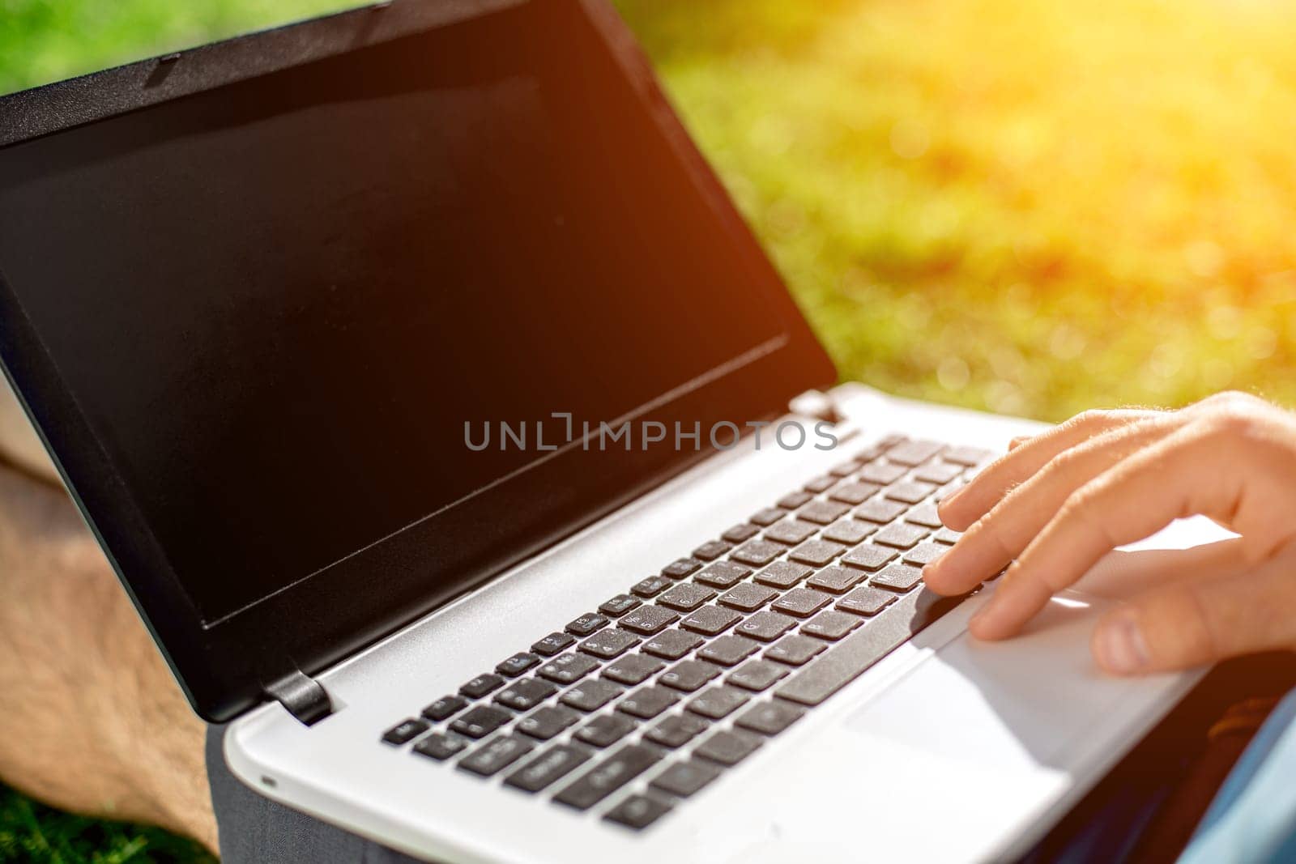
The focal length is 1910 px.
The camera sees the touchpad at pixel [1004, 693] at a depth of 23.1in.
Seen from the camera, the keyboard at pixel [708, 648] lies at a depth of 24.7in.
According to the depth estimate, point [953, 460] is 29.8in from the camera.
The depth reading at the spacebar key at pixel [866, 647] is 24.5in.
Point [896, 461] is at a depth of 30.1in.
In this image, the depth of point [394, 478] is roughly 27.0in.
